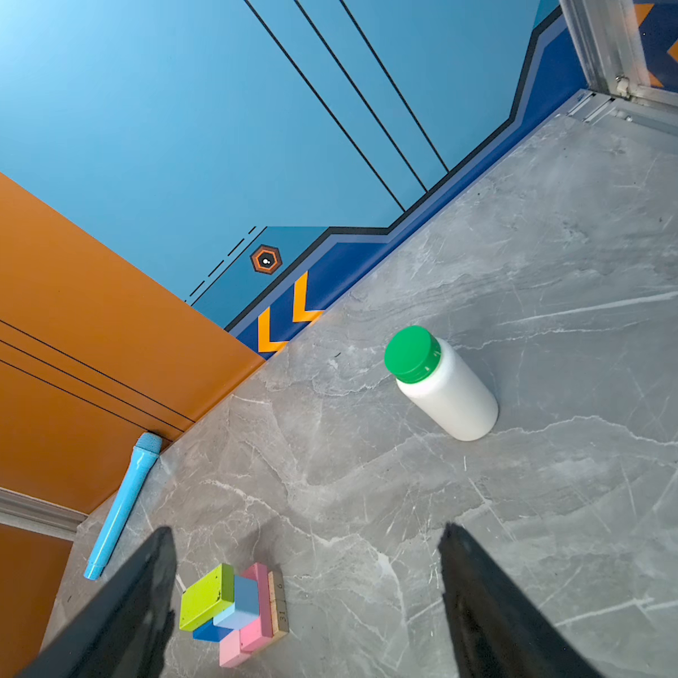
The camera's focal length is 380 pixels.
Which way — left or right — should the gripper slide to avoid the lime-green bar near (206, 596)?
right

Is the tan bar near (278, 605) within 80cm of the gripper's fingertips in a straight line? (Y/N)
Y

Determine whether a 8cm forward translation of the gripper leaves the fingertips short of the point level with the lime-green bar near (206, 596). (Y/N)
Y

